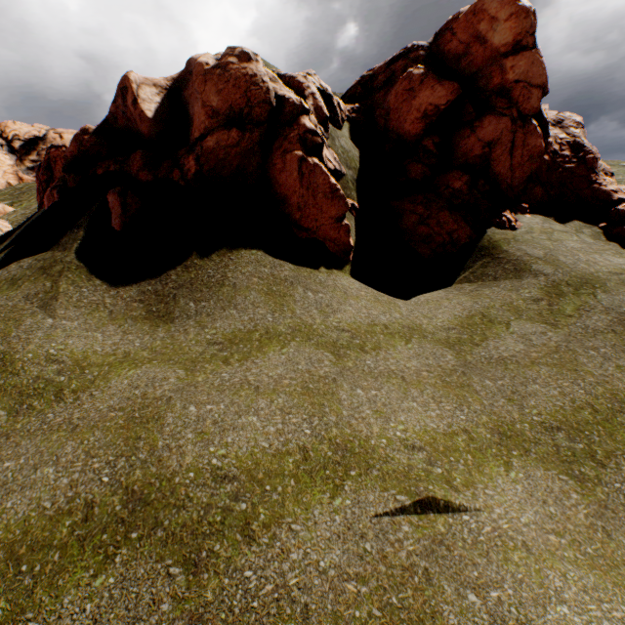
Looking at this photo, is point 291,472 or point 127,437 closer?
point 291,472

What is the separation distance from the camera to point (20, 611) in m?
3.53

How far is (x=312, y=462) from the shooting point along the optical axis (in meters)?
4.79

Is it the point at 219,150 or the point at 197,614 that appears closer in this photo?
the point at 197,614

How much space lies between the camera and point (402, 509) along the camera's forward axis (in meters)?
4.35

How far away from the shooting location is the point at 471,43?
1267 cm

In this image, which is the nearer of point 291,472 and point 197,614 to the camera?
point 197,614

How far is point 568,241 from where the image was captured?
1166 cm

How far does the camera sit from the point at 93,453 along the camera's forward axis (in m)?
4.78

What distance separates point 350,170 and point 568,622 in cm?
1294

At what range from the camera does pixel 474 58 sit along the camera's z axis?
1272 cm

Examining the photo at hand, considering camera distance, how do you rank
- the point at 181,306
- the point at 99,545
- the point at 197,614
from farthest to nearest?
1. the point at 181,306
2. the point at 99,545
3. the point at 197,614

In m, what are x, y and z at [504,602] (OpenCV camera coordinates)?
(2.23, 3.37, 3.64)

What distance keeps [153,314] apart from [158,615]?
5729mm

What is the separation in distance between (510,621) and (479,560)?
1.95ft

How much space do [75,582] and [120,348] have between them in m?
4.20

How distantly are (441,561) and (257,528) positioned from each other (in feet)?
7.81

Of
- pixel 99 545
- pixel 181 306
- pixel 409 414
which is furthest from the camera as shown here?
pixel 181 306

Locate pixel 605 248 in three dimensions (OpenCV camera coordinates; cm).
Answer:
(1070, -233, 1140)

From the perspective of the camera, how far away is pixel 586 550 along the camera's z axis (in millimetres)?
4414

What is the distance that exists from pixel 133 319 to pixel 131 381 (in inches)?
85.4

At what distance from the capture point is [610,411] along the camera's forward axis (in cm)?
640

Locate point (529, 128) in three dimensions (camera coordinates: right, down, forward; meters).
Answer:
(8.95, -7.58, 12.87)
